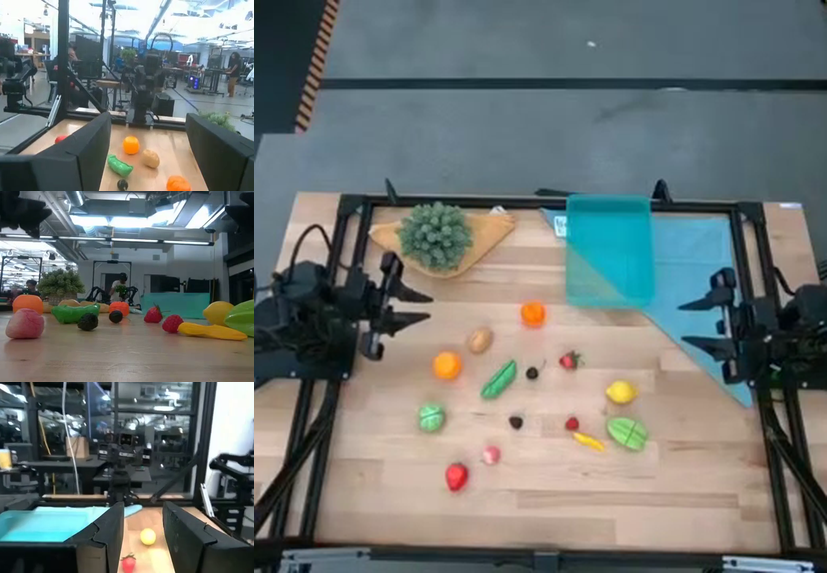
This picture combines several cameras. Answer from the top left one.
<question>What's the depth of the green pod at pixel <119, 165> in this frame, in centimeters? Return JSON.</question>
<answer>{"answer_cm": 44.3}</answer>
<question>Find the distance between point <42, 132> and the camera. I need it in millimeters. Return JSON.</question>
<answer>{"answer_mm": 633}</answer>
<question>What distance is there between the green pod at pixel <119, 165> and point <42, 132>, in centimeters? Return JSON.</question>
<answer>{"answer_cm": 35.3}</answer>
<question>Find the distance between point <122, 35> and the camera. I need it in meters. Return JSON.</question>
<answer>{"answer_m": 4.456}</answer>
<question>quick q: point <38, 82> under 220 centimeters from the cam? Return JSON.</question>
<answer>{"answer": false}</answer>
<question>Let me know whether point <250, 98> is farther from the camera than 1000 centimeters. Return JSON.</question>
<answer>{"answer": false}</answer>
